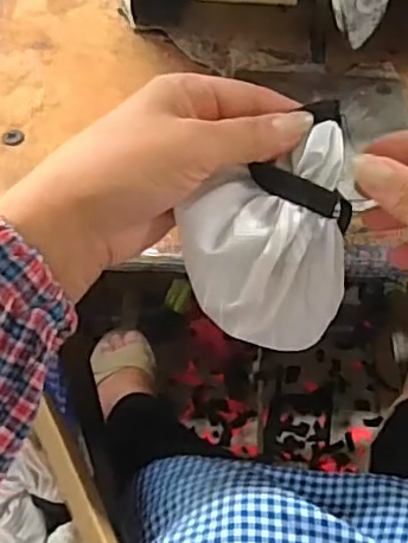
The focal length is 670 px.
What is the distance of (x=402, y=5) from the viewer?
0.551 metres

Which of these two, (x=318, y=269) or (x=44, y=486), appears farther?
(x=44, y=486)

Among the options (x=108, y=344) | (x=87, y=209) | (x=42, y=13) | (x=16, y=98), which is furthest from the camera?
(x=108, y=344)

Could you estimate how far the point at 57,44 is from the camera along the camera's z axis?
0.516 m

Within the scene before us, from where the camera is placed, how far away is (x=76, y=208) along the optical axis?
27.7 centimetres

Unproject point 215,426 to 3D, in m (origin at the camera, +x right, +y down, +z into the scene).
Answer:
(0.021, 0.261, 1.147)

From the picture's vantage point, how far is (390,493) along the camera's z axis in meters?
0.499

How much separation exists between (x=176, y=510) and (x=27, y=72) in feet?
1.113

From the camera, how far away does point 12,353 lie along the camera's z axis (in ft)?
0.925

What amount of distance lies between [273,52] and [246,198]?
244 millimetres

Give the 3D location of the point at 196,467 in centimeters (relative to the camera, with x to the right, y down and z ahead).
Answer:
(-0.5, 15.9, 55.2)

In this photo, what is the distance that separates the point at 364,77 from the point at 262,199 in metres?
0.236

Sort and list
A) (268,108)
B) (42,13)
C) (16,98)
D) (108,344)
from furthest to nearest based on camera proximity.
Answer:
1. (108,344)
2. (42,13)
3. (16,98)
4. (268,108)

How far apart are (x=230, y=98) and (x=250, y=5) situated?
26.3 centimetres

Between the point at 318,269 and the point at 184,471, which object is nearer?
the point at 318,269

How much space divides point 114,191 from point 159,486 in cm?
34.7

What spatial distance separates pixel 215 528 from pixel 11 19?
40.7cm

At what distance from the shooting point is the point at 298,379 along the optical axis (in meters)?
1.191

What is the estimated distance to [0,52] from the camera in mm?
509

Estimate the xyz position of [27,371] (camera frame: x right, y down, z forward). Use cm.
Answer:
(-7.1, 4.1, 28.5)

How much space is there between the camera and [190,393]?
1.166 metres

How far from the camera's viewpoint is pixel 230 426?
114.1 cm

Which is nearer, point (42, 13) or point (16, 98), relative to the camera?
point (16, 98)
